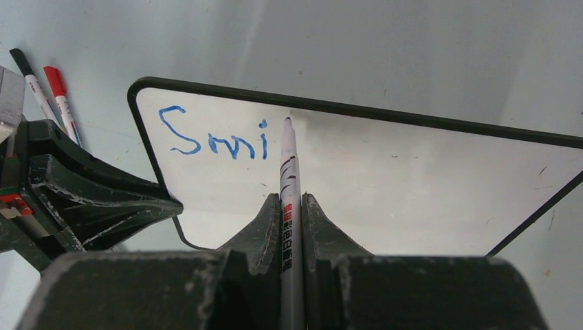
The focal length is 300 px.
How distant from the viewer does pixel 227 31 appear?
0.373 metres

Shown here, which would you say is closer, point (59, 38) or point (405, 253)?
point (405, 253)

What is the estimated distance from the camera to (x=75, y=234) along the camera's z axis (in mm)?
215

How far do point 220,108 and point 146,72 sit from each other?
0.239 metres

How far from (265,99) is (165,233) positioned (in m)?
0.249

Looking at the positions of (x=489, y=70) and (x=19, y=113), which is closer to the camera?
(x=19, y=113)

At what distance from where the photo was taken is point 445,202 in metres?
0.228

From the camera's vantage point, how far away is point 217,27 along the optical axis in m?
0.374

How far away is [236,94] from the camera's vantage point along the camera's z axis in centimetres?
18.8

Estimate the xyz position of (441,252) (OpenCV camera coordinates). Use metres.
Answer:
(0.138, 0.081, 0.275)

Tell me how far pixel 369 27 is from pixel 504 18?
0.543 ft

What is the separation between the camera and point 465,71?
356 millimetres

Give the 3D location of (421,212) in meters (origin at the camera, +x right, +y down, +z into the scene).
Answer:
(0.104, 0.038, 0.240)

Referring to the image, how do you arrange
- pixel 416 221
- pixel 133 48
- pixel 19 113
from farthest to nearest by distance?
pixel 133 48 > pixel 416 221 > pixel 19 113

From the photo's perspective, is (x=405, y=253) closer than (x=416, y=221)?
No

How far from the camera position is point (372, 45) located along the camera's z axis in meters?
0.363

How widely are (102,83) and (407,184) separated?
38.2 centimetres

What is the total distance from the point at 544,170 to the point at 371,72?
0.708 ft

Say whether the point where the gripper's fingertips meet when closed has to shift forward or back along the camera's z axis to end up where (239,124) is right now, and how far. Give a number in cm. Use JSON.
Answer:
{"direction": "forward", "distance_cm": 5.4}

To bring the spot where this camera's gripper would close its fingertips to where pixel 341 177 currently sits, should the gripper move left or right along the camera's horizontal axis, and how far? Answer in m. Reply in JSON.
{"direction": "right", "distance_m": 0.037}

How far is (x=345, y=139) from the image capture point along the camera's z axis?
200mm

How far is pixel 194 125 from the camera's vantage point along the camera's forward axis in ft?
0.686

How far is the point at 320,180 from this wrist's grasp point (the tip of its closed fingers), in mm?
84

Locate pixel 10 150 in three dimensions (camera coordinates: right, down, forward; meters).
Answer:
(-0.170, -0.009, 0.176)

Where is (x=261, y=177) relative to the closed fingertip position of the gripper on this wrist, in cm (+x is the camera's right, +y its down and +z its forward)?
(-2.5, -0.9, 8.7)

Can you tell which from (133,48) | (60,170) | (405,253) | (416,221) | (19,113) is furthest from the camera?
(133,48)

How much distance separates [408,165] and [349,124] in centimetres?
5.4
